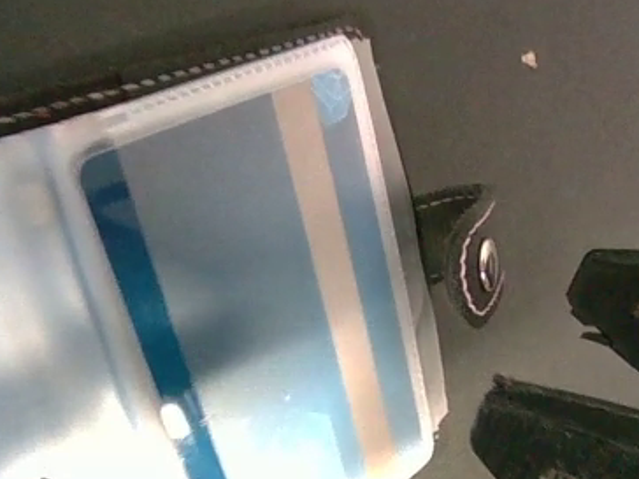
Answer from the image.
- Tell me the distance from the camera to point (267, 46). (in inches) Roughly is fine. Tell me briefly.
- About 5 inches.
- Has point (480, 302) got more than 9 inches of space between it and the camera?
- No
- Range to point (532, 146), in inches? Roughly is fine. Tell me briefly.
- About 7 inches.
